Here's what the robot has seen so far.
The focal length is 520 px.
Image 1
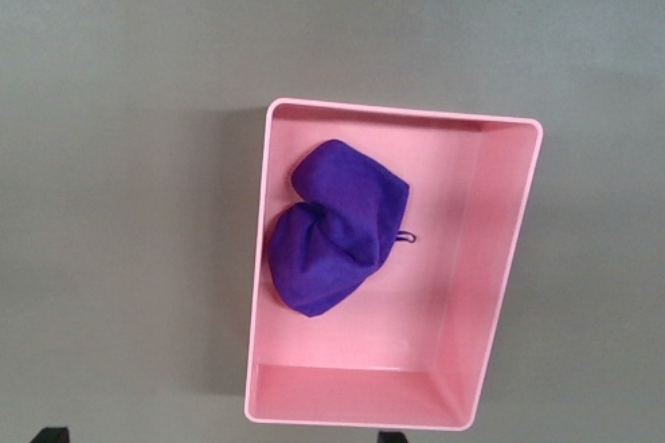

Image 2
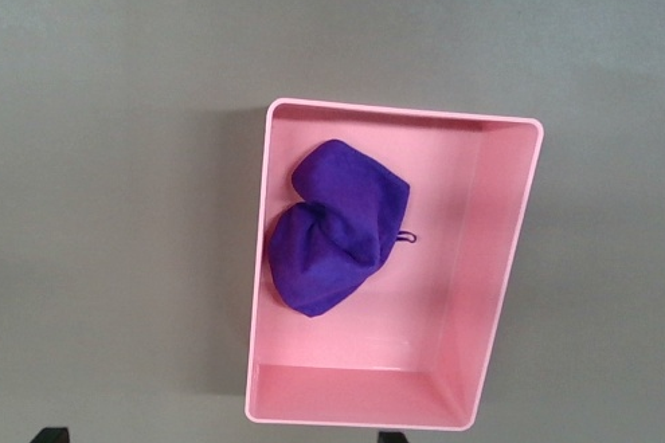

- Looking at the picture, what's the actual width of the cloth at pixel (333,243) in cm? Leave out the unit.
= 11.3
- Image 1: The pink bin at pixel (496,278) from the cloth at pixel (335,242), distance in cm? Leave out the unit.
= 16.0
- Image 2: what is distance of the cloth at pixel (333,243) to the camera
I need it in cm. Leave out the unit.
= 53.4
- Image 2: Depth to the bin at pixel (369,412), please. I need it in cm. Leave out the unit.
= 55.3
